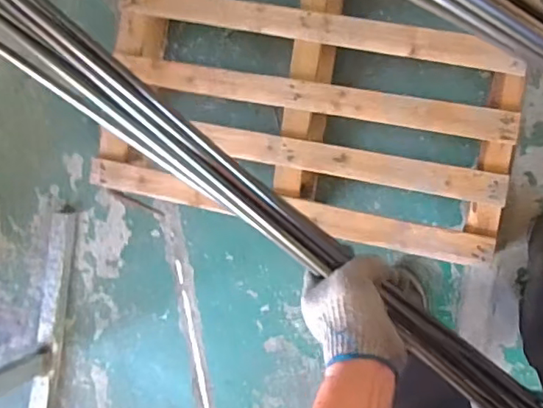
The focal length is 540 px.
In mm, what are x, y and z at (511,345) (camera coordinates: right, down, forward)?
(546, 310, 1215)

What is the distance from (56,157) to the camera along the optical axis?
60.90 inches

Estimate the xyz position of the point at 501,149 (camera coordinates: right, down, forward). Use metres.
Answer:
(0.487, -0.117, 1.080)

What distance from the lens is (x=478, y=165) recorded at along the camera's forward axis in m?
1.118

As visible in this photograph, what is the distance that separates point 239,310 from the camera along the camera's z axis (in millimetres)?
1468

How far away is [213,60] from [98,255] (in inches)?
23.52

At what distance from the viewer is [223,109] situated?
55.40 inches

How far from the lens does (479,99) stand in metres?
1.208

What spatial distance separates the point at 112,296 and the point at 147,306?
96mm

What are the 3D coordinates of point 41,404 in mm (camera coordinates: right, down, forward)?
(-573, 496, 1625)

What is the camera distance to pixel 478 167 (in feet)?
3.668

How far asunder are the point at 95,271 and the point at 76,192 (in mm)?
216

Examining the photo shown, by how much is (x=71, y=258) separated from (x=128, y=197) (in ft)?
0.781

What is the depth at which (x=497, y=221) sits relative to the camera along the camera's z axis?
1.095 meters

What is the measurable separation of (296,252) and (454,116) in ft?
2.200

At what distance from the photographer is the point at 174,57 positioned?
142.2 cm

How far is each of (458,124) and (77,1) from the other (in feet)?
3.637

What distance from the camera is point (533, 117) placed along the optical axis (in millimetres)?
1131
